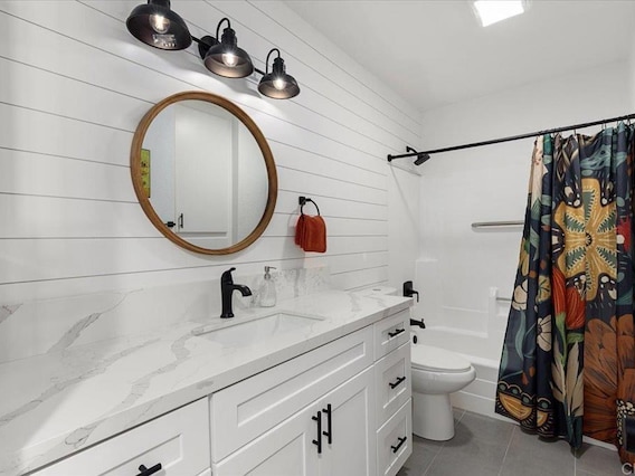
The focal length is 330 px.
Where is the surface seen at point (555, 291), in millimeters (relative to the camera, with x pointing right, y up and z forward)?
(1530, -342, 2143)

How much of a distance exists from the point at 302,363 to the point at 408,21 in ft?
6.69

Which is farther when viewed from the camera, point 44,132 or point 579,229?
point 579,229

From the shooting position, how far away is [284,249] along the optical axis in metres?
1.85

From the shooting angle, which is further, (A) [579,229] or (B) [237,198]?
(A) [579,229]

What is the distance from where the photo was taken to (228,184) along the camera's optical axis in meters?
1.59

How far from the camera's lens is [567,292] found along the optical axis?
212 cm

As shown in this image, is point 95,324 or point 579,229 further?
point 579,229

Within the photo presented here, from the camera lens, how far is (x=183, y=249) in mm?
1386

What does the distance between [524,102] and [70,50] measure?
10.4 feet

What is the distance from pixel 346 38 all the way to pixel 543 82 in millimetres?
1795

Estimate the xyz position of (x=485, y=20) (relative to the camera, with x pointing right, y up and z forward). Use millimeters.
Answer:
(997, 1288, 1972)

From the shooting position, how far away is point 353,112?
2.41 m

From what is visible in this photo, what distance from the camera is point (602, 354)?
6.63 ft

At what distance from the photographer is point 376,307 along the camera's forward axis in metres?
1.60

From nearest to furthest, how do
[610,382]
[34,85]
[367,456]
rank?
1. [34,85]
2. [367,456]
3. [610,382]

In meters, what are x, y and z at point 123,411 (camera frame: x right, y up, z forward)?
(-0.39, -0.35, 0.67)

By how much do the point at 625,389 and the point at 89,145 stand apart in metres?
2.89

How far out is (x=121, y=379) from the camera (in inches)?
31.8

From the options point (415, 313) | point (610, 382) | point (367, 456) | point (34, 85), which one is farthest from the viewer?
point (415, 313)

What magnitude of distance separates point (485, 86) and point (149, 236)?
2.93 metres

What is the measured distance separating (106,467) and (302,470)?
0.68 m

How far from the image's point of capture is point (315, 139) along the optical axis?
2059 millimetres
